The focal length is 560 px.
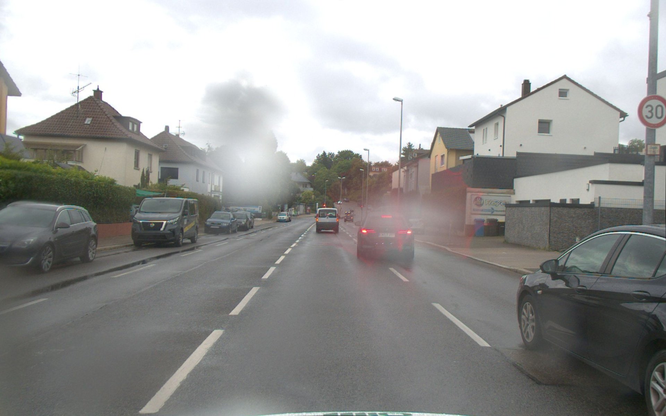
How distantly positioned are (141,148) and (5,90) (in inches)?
756

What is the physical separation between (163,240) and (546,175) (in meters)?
20.5

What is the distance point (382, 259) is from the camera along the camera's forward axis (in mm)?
18212

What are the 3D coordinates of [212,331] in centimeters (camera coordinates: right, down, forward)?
(-159, 153, 707)

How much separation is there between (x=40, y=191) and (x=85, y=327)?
13502 mm

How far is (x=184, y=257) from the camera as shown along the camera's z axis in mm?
17992

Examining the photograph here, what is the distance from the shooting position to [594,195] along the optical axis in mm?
22464

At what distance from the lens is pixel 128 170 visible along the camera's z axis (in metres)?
45.1

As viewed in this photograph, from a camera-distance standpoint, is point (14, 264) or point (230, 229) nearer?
point (14, 264)

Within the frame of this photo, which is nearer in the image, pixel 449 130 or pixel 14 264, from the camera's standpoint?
pixel 14 264

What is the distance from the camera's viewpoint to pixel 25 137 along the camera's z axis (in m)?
43.8

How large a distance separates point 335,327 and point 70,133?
142 ft

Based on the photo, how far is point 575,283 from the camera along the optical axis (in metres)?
5.43

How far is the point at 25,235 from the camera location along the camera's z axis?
12.1 m

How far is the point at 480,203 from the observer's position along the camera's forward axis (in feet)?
116

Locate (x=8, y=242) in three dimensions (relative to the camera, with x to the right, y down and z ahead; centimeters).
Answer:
(-696, 75, 1182)

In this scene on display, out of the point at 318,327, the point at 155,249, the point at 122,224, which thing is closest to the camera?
the point at 318,327

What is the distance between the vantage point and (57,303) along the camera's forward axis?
906cm

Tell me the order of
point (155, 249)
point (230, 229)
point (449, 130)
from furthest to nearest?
point (449, 130), point (230, 229), point (155, 249)

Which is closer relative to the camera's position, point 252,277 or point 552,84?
point 252,277

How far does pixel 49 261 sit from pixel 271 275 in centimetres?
507

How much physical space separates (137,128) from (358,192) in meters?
38.3

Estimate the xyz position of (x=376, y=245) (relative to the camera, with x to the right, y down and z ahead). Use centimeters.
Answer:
(119, 122, 1752)
